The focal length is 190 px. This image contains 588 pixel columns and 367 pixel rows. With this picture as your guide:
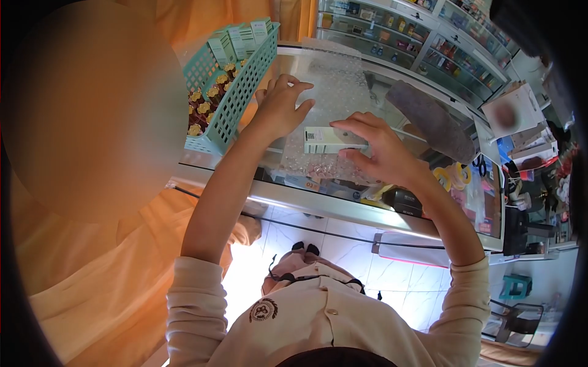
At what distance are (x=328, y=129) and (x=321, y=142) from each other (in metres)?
0.02

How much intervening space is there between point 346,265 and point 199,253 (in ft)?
3.85

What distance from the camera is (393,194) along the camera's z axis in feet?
1.39

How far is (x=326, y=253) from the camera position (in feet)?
4.10

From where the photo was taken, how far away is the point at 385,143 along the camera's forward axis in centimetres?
21.2

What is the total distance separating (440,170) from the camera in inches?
17.76

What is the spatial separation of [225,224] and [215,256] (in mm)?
54

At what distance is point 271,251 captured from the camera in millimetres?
1233

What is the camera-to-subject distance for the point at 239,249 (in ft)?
3.66

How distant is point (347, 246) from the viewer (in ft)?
4.14

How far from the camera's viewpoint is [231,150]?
0.24 meters

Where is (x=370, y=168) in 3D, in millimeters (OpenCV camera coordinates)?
(97, -40, 239)

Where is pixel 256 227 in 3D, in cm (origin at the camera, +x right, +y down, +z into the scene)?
(-27.0, 18.7, 120.1)

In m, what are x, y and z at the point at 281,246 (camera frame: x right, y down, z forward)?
(-0.108, 0.324, 1.241)

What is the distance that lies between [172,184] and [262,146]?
0.20 m

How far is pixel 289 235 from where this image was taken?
49.96 inches
